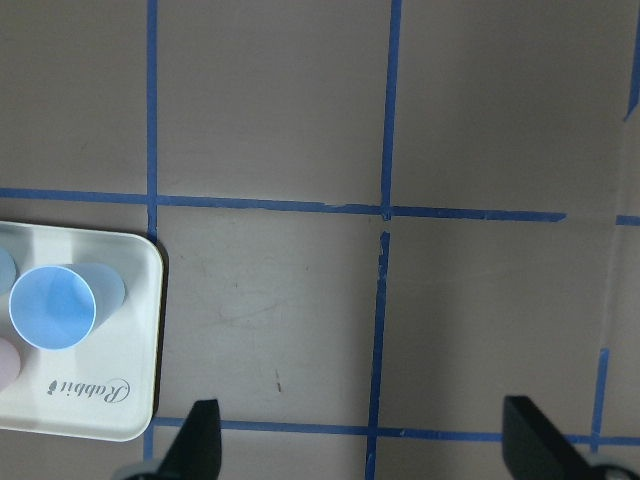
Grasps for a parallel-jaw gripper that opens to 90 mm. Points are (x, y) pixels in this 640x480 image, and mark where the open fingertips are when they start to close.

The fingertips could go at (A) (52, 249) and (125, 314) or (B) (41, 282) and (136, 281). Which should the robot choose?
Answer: A

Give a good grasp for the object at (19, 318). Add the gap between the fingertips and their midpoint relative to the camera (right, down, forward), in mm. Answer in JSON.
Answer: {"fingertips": [[47, 256], [91, 344]], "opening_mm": 90, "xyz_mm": [-233, 55, 427]}

